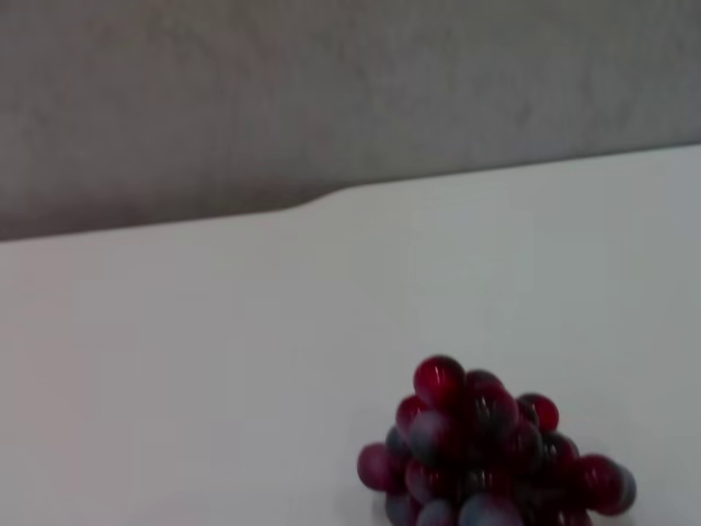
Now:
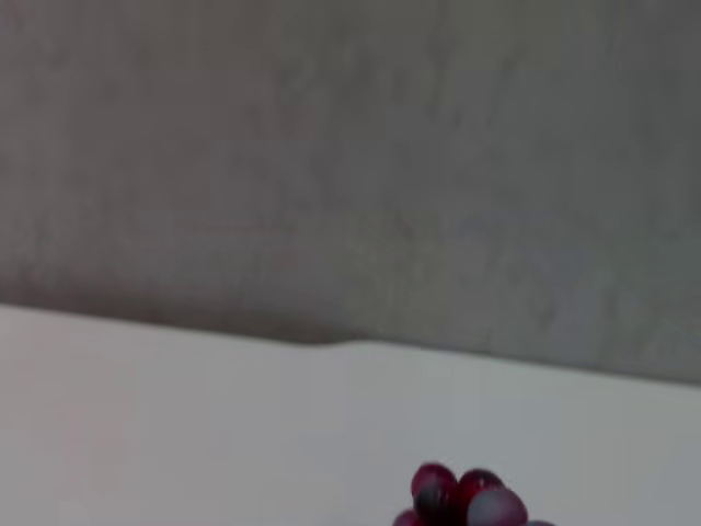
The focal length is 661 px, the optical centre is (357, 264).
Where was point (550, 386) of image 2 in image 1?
[538, 181]
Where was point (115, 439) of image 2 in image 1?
[118, 347]
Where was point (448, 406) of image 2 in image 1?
[436, 230]
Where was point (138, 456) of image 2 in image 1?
[143, 357]
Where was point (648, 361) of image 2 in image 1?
[637, 128]
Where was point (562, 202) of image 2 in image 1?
out of view
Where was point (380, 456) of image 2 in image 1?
[375, 298]
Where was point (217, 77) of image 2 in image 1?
out of view
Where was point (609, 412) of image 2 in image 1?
[601, 193]
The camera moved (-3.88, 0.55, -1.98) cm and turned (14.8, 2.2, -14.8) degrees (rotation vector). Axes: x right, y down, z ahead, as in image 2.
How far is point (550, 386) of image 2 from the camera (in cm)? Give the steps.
Match in image 1: (538, 181)
Lens distortion: small
Without the rotation = (538, 181) rotated by (-14.8, -2.2, 14.8) degrees = (506, 397)
Disparity in x = 506 − 550 = -44 px
Pixels from centre = 506 − 357 = 149 px
Depth = (focal length × move right − pixels from centre × move ahead) ÷ disparity = (661 × (-3.88) − 149 × (-1.98)) ÷ (-44) = (-2564.68 − (-295.02)) ÷ (-44) = -2269.66 ÷ (-44) = 51.6 cm
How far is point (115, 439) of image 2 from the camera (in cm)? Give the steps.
Match in image 1: (118, 347)
Lens distortion: small
Without the rotation = (118, 347) rotated by (-14.8, -2.2, 14.8) degrees = (37, 457)
Disparity in x = 37 − 115 = -78 px
Pixels from centre = 37 − 357 = -320 px
Depth = (focal length × move right − pixels from centre × move ahead) ÷ disparity = (661 × (-3.88) − (-320) × (-1.98)) ÷ (-78) = (-2564.68 − 633.6) ÷ (-78) = -3198.28 ÷ (-78) = 41.0 cm
